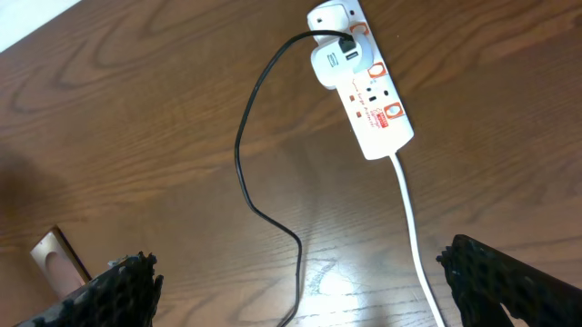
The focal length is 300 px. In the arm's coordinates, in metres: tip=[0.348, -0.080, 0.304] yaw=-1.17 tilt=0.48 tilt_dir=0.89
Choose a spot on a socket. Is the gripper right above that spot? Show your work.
Socket: at (368, 91)
Spot straight below the gripper: (344, 186)
Offset right in the image ≈ 0.030 m
Offset up in the image ≈ 0.122 m
Image right, in the arm's axes = (cos(yaw), sin(yaw)) = (cos(-1.17), sin(-1.17)) = (0.390, -0.921)
Image up, in the arm's axes = (-sin(yaw), cos(yaw)) = (0.921, 0.390)
Move = offset right · image right + offset up · image up = 0.030 · (0.390, -0.921) + 0.122 · (0.921, 0.390) = (0.124, 0.020) m
New position = tip + move = (0.348, -0.080) + (0.124, 0.020) = (0.472, -0.060) m
Length of the move = √(0.124² + 0.020²) = 0.126 m
Lined up (within 0.02 m)? 0.126 ≥ 0.02, so no
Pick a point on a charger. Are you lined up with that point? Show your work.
Charger: at (242, 181)
Spot straight below the gripper: (344, 186)
Offset right in the image ≈ -0.144 m
Offset up in the image ≈ 0.006 m
Image right, in the arm's axes = (cos(yaw), sin(yaw)) = (cos(-1.17), sin(-1.17)) = (0.390, -0.921)
Image up, in the arm's axes = (-sin(yaw), cos(yaw)) = (0.921, 0.390)
Move = offset right · image right + offset up · image up = -0.144 · (0.390, -0.921) + 0.006 · (0.921, 0.390) = (-0.051, 0.135) m
New position = tip + move = (0.348, -0.080) + (-0.051, 0.135) = (0.297, 0.055) m
Length of the move = √((-0.051)² + 0.135²) = 0.144 m
Lined up (within 0.02 m)? 0.144 ≥ 0.02, so no
